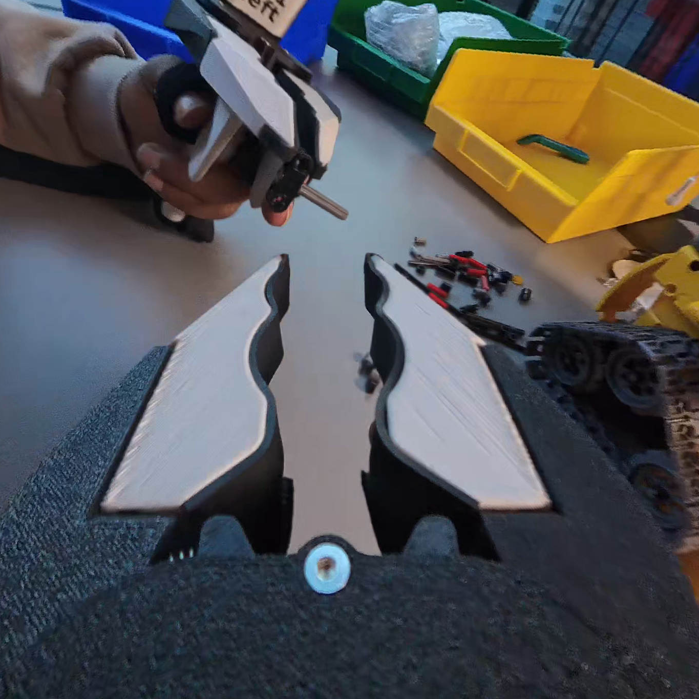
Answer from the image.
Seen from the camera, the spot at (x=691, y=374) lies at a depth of 20 centimetres.
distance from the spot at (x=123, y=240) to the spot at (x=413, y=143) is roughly 35 centimetres
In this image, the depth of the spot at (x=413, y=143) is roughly 47 centimetres.
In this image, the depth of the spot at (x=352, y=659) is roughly 5 centimetres.
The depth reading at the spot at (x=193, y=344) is 9 centimetres.
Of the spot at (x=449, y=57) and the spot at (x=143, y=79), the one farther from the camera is the spot at (x=449, y=57).
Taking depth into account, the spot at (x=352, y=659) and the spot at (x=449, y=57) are 56 centimetres apart.
